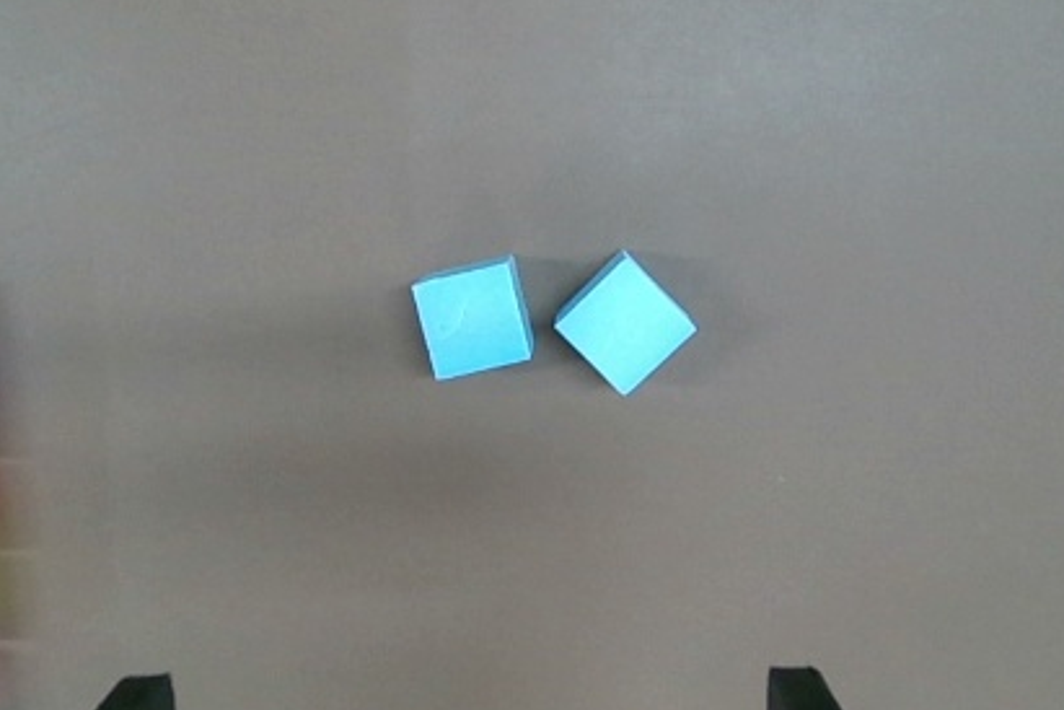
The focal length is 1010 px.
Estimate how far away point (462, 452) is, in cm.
67.4
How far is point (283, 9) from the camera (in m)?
0.633
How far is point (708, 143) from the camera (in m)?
0.632
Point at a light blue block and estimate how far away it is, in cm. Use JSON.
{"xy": [622, 320], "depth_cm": 60.1}
